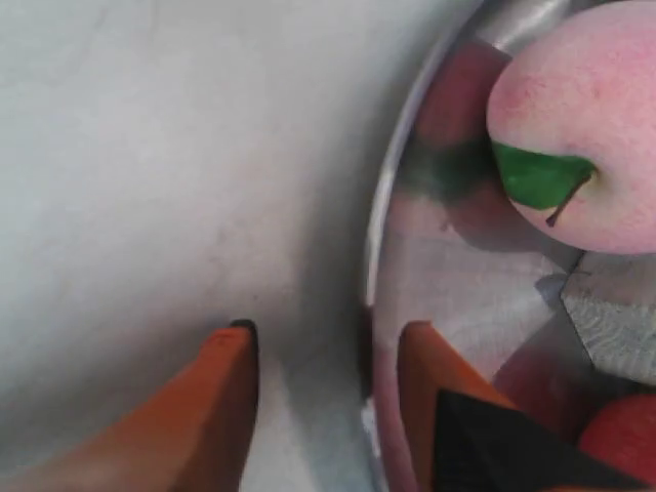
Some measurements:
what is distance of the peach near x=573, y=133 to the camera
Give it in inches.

approx. 4.6 in

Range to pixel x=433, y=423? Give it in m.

approx. 0.091 m

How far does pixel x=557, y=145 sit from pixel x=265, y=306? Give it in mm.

approx. 81 mm

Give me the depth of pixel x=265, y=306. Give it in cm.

approx. 12.6 cm

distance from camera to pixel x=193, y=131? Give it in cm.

approx. 11.7 cm

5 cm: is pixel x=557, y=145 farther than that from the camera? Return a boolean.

true

